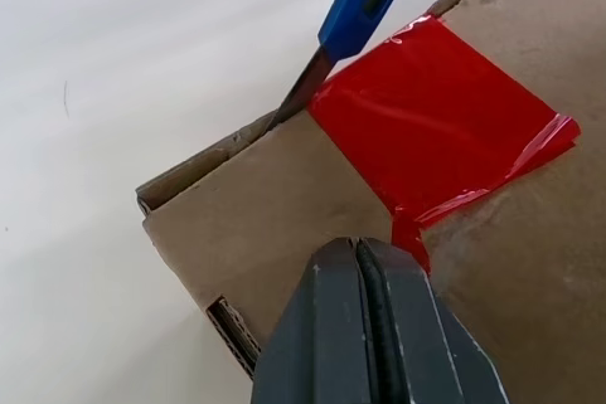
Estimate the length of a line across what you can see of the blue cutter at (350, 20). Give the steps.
Actual size ≈ 1.1 cm
Edges: (331, 7), (371, 34)
Size in pixels = √((371 - 331)² + (34 - 7)²) = 48 px
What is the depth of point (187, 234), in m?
0.11
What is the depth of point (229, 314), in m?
0.10
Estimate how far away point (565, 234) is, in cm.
10.3
